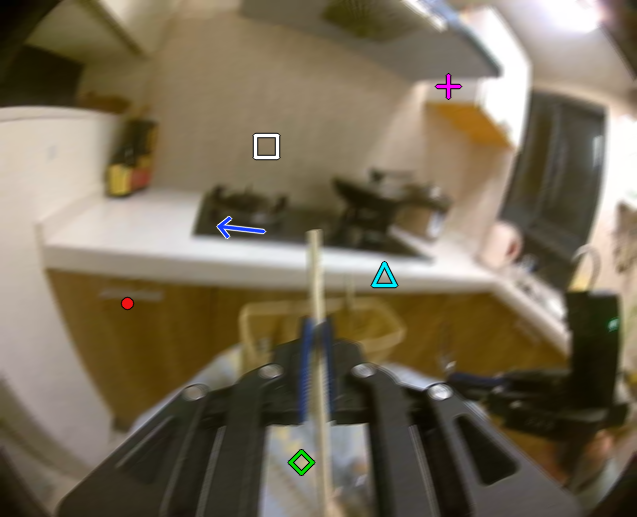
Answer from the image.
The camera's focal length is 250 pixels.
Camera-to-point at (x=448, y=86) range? ~84 cm
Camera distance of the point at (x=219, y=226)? ~53 cm
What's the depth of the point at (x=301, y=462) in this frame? ~23 cm
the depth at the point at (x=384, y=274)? ~57 cm
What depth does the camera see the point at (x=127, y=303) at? ~37 cm
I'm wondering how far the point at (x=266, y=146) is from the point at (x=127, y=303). ~76 cm
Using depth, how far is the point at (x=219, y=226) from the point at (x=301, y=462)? ~49 cm
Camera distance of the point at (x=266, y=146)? ~87 cm
